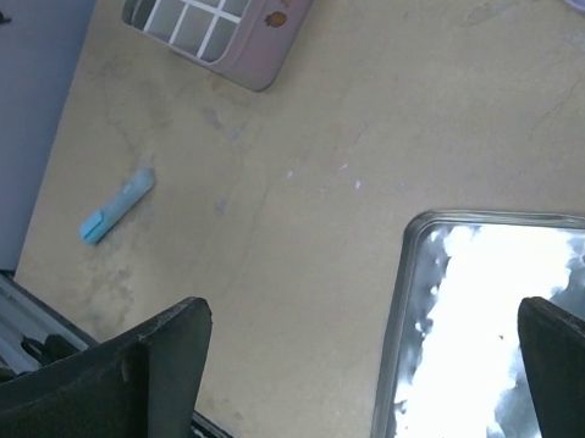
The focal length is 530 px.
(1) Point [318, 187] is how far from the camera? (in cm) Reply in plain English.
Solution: Along the camera's viewing axis, point [318, 187] is 43.7 cm out.
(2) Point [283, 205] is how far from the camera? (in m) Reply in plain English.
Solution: The depth of point [283, 205] is 0.458 m.
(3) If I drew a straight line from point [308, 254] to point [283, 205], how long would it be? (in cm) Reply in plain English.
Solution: The estimated distance from point [283, 205] to point [308, 254] is 5.2 cm.
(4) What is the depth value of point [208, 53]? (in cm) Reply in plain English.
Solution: In this image, the depth of point [208, 53] is roughly 48.1 cm.
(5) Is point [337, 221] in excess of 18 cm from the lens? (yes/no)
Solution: Yes
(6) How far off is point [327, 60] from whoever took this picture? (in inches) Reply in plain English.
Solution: The range from the camera to point [327, 60] is 18.0 in.
